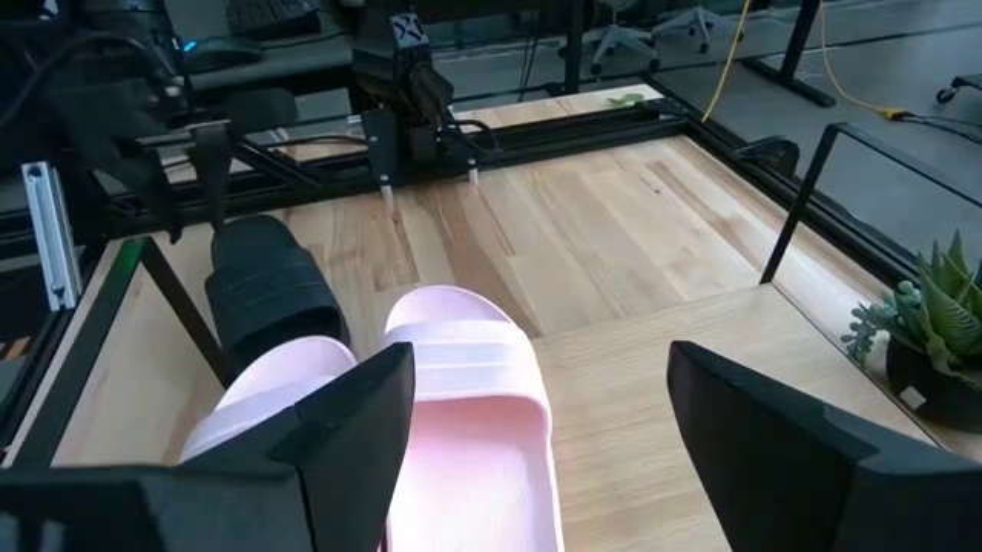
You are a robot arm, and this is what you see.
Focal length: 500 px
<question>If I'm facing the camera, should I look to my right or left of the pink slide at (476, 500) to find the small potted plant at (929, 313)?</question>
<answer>Left</answer>
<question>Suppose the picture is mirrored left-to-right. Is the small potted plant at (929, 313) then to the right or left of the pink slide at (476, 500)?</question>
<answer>Left</answer>
